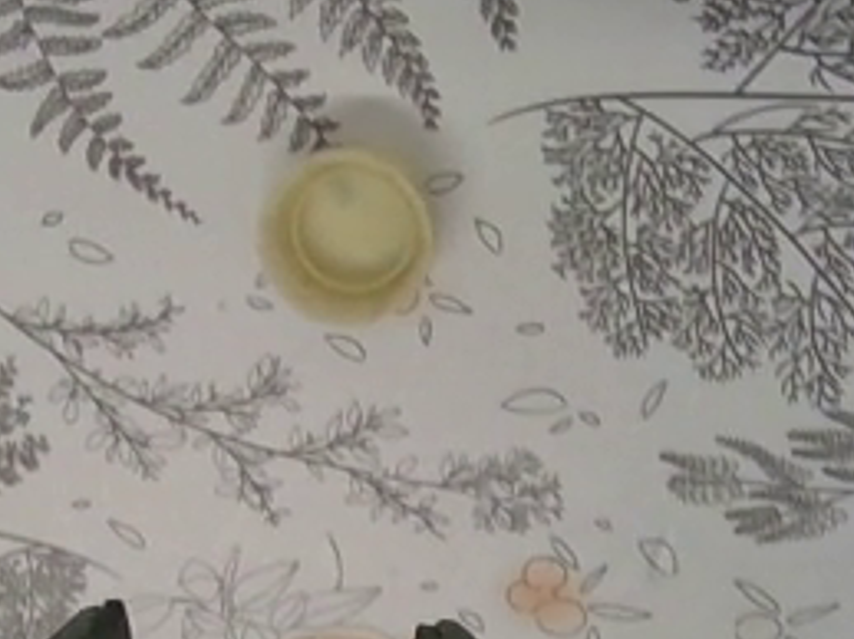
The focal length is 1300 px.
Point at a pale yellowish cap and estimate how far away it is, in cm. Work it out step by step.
Position in the image: (347, 232)
Edges: (288, 294), (407, 176)
Apparent size = √((407 − 288)² + (294 − 176)²) = 168 px
Real size ≈ 3.1 cm
Depth = focal length × real size / apparent size = 1300 × 3.1 / 168 = 24.0 cm
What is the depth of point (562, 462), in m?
0.242
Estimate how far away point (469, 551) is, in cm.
25.3
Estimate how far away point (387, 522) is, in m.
0.255
